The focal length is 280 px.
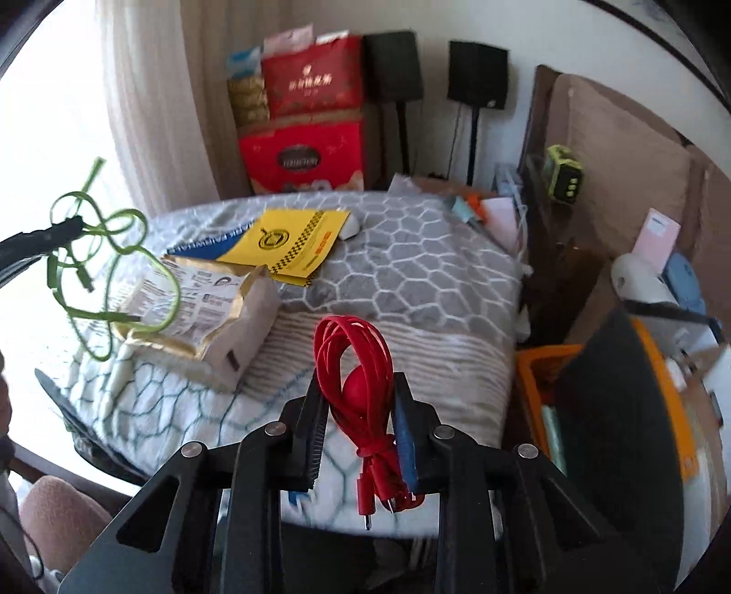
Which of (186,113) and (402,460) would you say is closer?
(402,460)

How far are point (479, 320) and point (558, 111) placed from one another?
85.9 cm

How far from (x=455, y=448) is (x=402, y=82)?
0.83 metres

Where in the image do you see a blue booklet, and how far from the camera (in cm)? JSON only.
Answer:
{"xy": [201, 245], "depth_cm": 32.3}

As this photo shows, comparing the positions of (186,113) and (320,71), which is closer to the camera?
(186,113)

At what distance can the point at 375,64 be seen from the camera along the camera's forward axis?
1.826 ft

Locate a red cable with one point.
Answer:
(352,366)

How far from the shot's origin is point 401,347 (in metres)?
0.20

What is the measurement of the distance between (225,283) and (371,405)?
15.6cm

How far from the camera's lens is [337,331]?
0.364 ft

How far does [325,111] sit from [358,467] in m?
0.76

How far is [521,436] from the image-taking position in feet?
0.69

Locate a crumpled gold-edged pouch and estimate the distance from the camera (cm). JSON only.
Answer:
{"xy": [192, 302], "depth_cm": 18.8}

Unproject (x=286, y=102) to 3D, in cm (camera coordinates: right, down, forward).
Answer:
(-19.8, -55.1, 60.9)

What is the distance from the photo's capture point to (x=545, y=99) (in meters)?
0.59

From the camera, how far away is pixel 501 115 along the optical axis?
29.51 inches

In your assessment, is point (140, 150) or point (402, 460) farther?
point (140, 150)

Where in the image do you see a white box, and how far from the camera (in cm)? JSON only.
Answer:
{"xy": [247, 338], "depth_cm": 18.6}

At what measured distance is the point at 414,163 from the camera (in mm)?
940

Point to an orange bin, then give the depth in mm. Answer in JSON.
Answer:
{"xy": [539, 379], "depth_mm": 242}

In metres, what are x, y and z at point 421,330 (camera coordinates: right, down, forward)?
(0.049, 0.020, 0.212)

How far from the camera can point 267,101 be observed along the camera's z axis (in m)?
0.62
